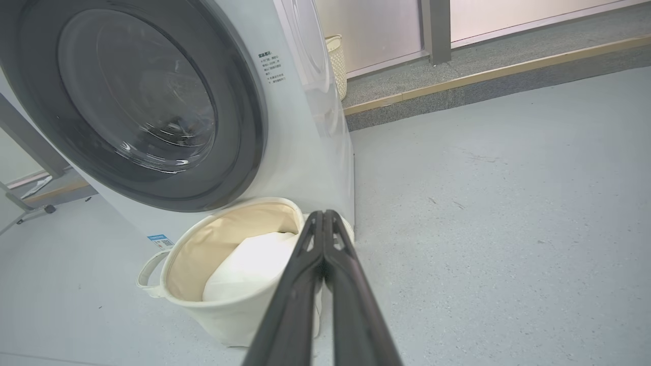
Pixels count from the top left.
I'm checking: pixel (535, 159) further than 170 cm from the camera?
no
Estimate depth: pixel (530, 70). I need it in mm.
939
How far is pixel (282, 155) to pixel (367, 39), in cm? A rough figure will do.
99
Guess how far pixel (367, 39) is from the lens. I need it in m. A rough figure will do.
1.20
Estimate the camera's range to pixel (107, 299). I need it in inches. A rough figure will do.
32
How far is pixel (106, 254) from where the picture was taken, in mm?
1040
